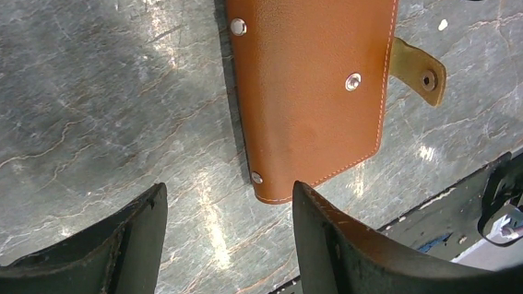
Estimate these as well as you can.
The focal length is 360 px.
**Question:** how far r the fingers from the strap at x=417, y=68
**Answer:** 10.5 cm

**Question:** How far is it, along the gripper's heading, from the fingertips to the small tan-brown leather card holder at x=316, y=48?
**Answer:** 4.5 cm

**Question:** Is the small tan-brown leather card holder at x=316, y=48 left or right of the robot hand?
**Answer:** Right

